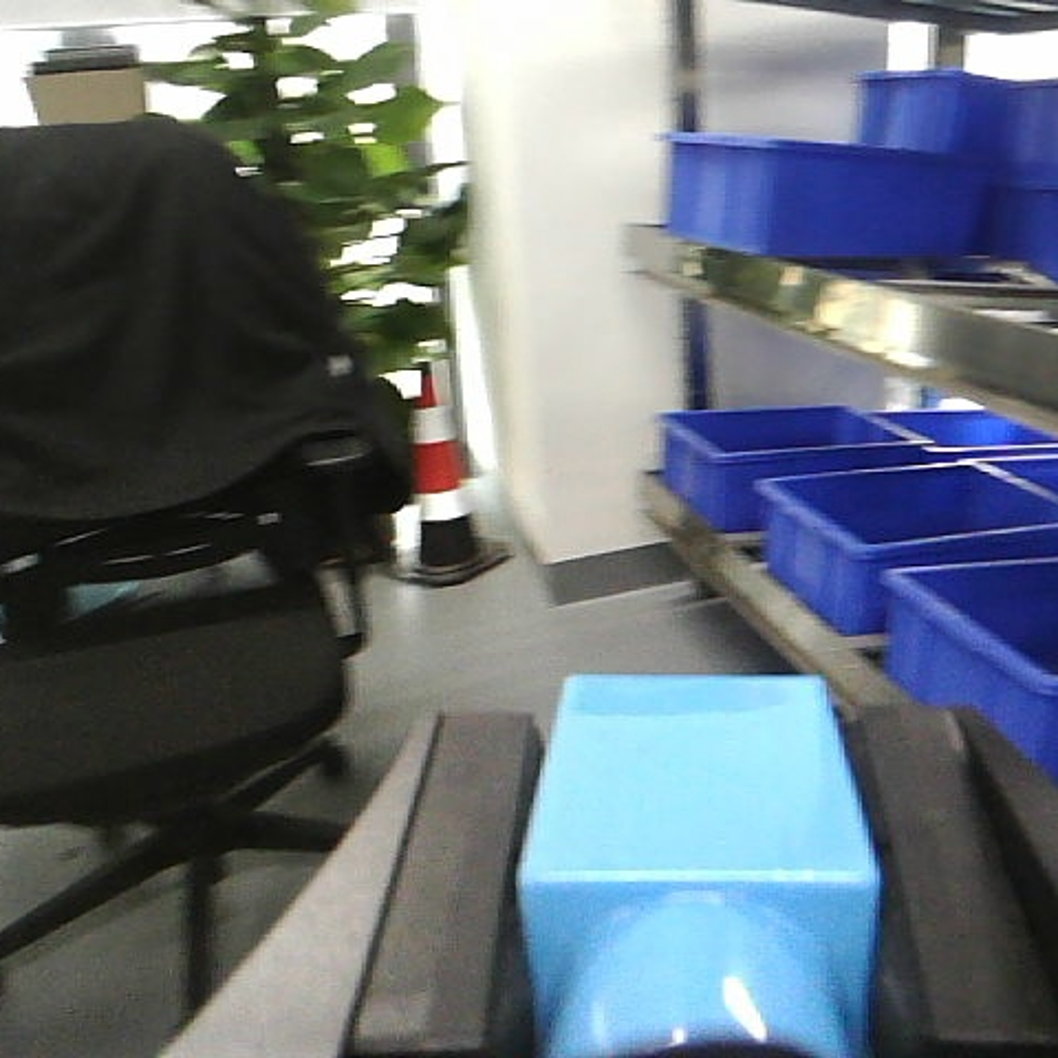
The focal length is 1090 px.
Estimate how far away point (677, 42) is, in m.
2.071
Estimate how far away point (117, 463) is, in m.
1.586
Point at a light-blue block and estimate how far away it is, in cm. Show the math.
Location: (695, 847)
Edge pixels: (521, 866), (880, 866)
Size in the image = 880 - 521 = 359 px
Physical size ≈ 2.8 cm
Distance = focal length × physical size / size in the image = 1090 × 2.8 / 359 = 8.5 cm
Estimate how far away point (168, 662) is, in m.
1.521
